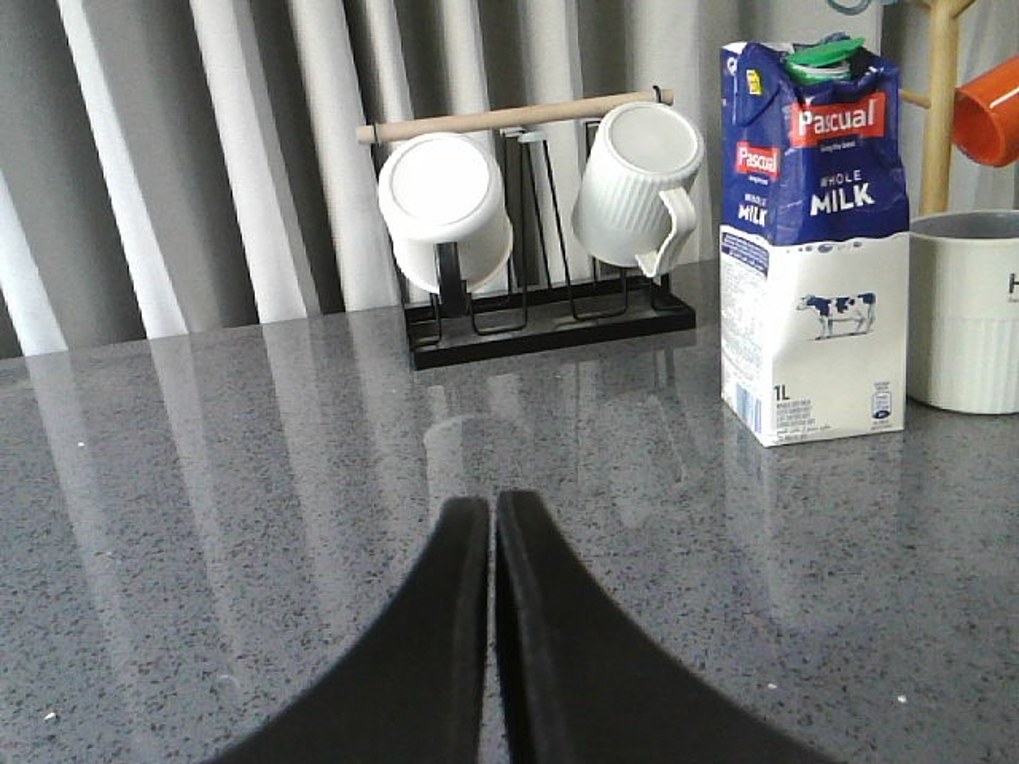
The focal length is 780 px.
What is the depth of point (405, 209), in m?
0.527
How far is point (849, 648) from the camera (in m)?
0.282
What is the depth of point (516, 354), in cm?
59.9
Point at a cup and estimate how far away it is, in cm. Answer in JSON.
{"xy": [634, 215], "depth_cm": 55.0}
